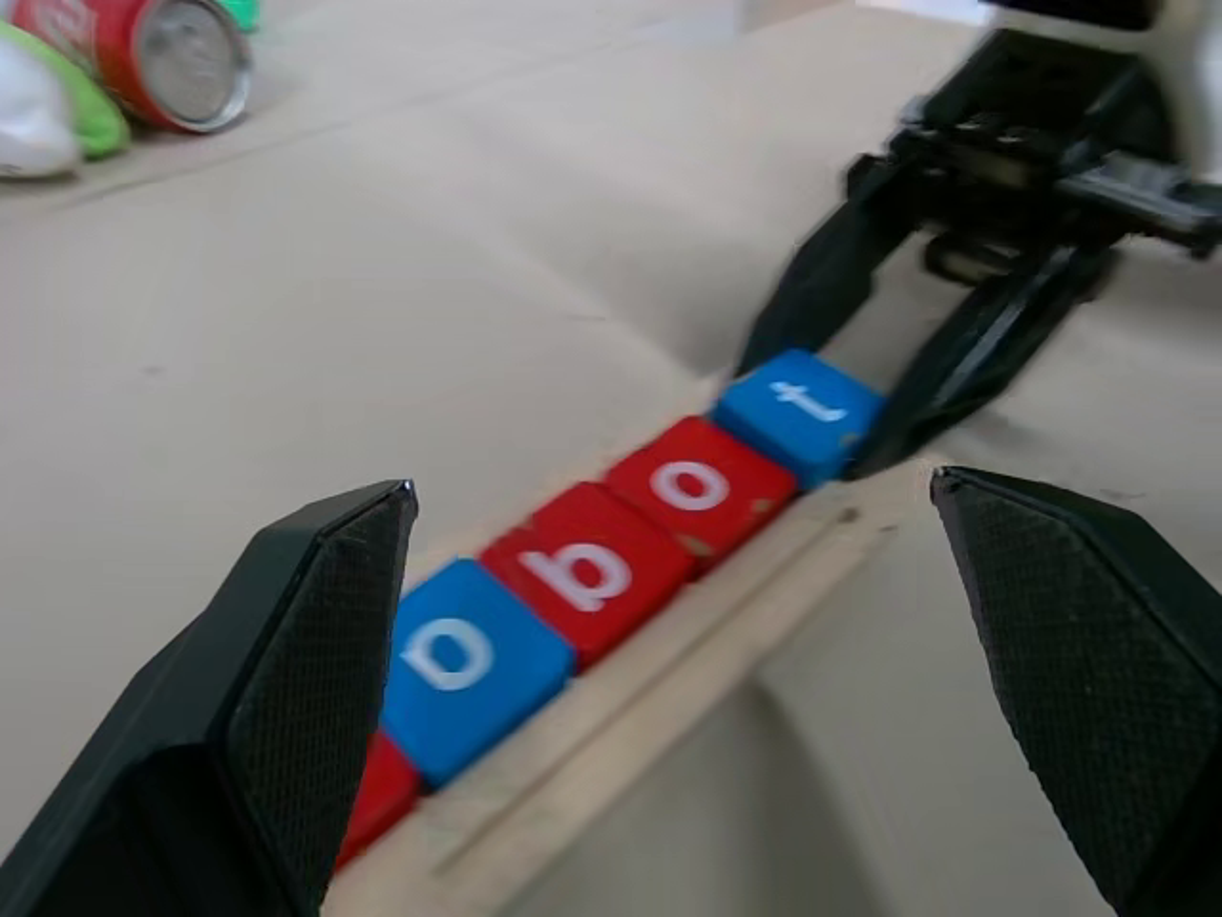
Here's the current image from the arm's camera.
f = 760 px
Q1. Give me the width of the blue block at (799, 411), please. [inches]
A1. 1.2

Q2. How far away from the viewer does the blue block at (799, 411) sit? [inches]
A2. 6.6

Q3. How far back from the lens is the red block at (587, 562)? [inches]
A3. 5.7

